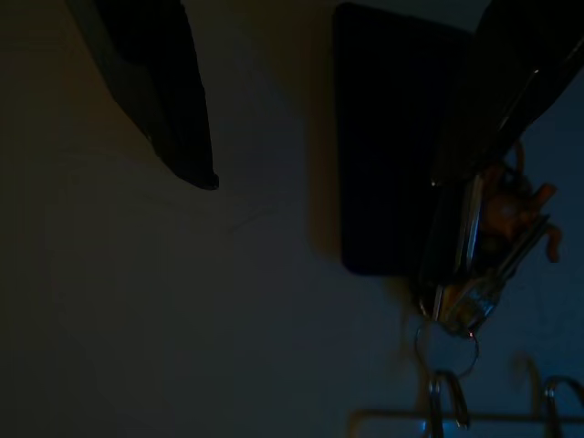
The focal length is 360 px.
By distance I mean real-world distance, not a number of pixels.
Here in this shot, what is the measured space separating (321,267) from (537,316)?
0.083 m

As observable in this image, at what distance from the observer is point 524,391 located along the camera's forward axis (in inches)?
4.98

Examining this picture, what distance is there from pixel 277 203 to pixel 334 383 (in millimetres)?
61

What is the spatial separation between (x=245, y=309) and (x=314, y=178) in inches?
1.86

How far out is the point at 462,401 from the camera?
120 millimetres

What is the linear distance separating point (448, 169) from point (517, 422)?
0.094 m

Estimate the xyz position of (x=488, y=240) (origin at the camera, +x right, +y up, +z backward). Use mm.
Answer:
(65, -5, -120)

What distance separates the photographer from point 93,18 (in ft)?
0.199

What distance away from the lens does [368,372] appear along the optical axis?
4.63 inches

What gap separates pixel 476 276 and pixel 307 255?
5.5cm

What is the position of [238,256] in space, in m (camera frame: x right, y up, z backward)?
(-0.017, -0.010, -0.113)

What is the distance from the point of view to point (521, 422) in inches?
4.88

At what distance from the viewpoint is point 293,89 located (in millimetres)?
119

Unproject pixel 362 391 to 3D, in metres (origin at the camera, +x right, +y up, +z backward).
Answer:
(0.023, -0.054, -0.116)

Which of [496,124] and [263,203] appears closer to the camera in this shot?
[496,124]

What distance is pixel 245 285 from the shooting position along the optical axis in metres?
0.112

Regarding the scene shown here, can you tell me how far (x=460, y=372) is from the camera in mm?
122

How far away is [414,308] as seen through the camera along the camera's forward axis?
12.2 centimetres

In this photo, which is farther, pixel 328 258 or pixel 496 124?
pixel 328 258

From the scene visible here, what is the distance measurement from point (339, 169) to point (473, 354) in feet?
0.258

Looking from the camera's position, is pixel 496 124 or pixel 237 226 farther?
pixel 237 226
